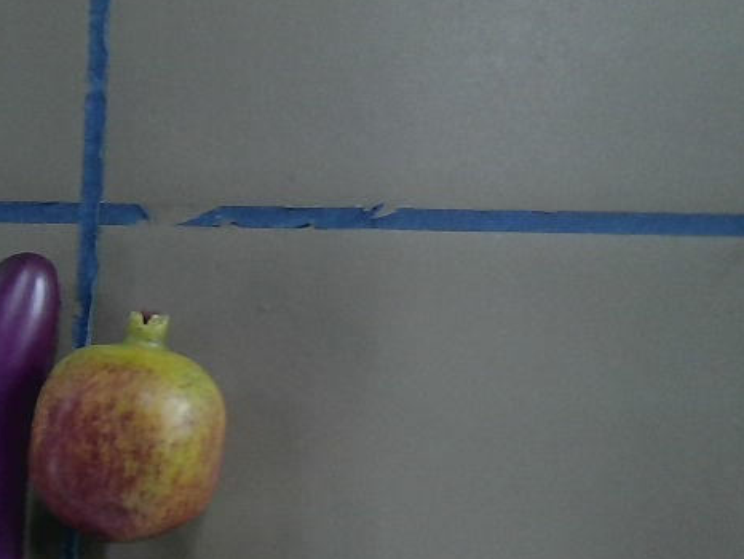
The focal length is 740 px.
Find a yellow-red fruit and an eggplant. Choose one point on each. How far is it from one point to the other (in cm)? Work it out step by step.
Yellow-red fruit: at (128, 427), depth ≈ 25.5 cm
Eggplant: at (0, 347), depth ≈ 29.8 cm
Difference in the image plane ≈ 6.7 cm
Depth difference = 29.8 - 25.5 = 4.3 cm
Total distance = sqrt(difference in the image plane^2 + depth difference^2) = sqrt(6.7^2 + 4.3^2) = 8.0 cm
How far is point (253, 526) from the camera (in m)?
0.322
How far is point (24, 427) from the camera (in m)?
0.305
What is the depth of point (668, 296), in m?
0.320
